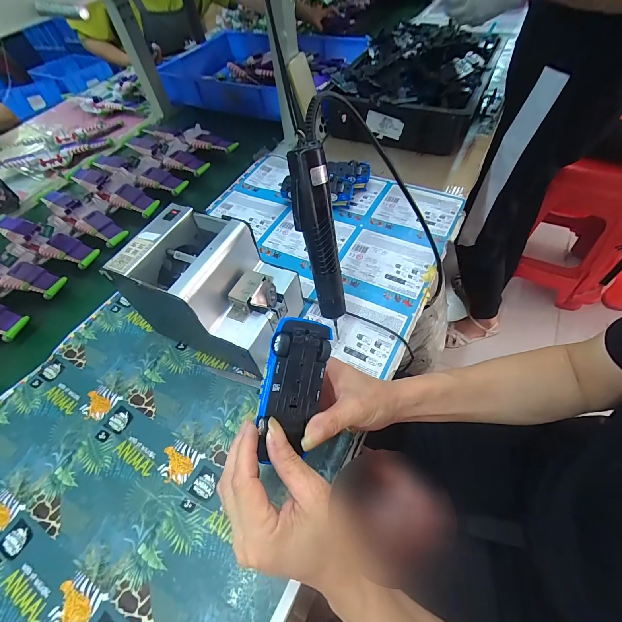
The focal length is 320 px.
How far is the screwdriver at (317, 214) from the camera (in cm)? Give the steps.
Opposite edges: (312, 100), (340, 316)
True size across the line of sight ~ 24.6 cm
Size in pixels = sqrt((340 - 312)**2 + (316 - 100)**2) = 218 px
Distance from the camera = focal length * true size / size in pixels = 320 * 24.6 / 218 = 36.1 cm
